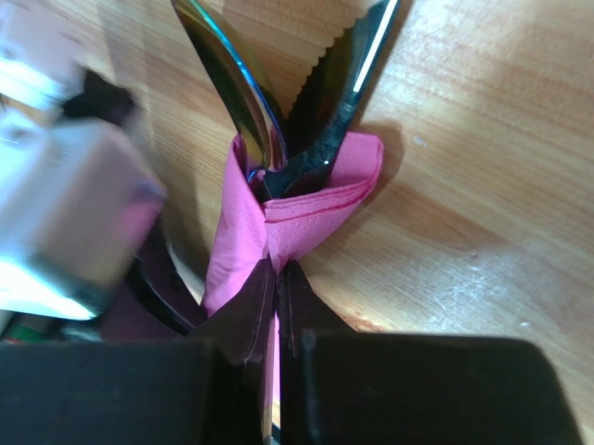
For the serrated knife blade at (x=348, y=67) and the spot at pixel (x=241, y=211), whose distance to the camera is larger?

the spot at pixel (x=241, y=211)

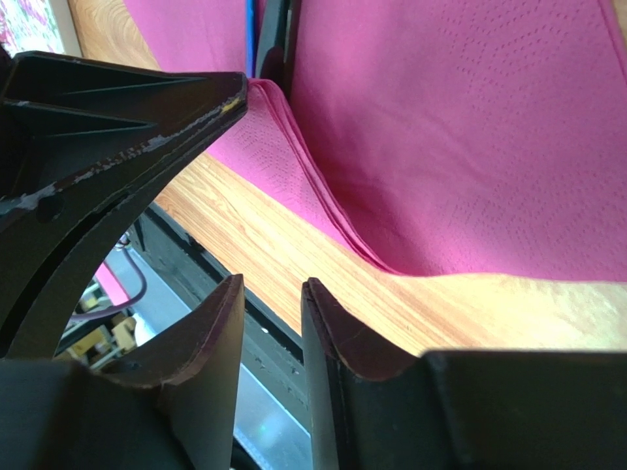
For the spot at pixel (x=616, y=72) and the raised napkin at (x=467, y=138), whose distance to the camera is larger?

the raised napkin at (x=467, y=138)

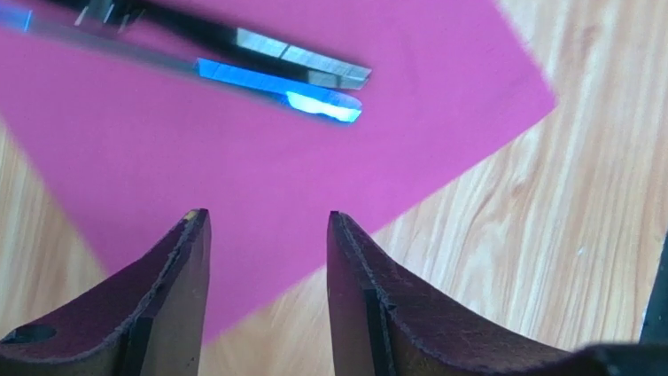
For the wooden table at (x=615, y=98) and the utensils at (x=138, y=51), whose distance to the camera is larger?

the wooden table

